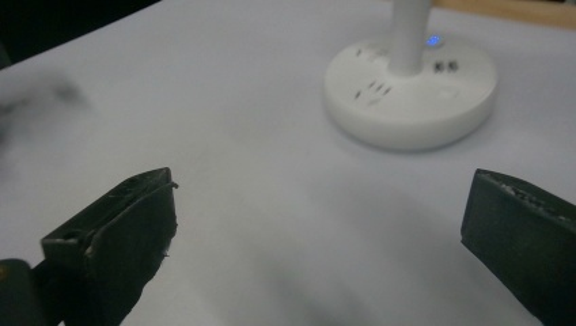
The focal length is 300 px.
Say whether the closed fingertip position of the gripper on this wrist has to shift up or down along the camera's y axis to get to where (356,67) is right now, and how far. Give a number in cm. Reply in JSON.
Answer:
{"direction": "up", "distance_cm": 7.9}

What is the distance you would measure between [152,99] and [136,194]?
261mm

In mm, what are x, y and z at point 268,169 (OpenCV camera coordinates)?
(-14, 5, 210)

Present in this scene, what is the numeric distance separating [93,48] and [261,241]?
0.42 meters

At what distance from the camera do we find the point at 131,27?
0.46 meters

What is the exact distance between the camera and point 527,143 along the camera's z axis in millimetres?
186

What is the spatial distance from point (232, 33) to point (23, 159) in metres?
0.26

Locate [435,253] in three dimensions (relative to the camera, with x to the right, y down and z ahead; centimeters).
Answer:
(7.6, 4.7, 15.1)

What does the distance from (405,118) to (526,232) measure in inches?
4.71

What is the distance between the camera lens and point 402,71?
201mm

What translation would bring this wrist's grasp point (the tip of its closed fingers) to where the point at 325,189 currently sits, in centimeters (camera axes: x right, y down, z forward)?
(1.5, 1.1, 7.8)

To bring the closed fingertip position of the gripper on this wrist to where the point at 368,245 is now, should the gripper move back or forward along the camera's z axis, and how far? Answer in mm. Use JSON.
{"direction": "forward", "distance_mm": 48}

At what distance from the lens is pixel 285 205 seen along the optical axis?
0.19 m

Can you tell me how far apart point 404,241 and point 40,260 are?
0.23 metres

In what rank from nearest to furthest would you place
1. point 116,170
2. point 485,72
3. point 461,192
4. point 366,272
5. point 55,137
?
1. point 366,272
2. point 461,192
3. point 485,72
4. point 116,170
5. point 55,137

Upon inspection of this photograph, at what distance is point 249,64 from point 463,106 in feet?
0.70

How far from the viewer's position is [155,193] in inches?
3.06

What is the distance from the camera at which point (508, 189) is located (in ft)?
0.24

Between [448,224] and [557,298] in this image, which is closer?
[557,298]

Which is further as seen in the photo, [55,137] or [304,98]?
[55,137]

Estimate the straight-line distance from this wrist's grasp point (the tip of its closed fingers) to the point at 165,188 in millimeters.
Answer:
53

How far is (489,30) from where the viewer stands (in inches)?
10.86

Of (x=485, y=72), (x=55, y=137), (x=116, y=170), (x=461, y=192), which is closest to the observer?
(x=461, y=192)

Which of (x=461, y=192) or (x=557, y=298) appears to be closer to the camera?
(x=557, y=298)

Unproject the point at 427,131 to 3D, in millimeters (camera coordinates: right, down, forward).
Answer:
(85, -19, 178)

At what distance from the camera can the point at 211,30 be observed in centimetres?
39.3

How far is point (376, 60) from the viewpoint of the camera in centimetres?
22.4
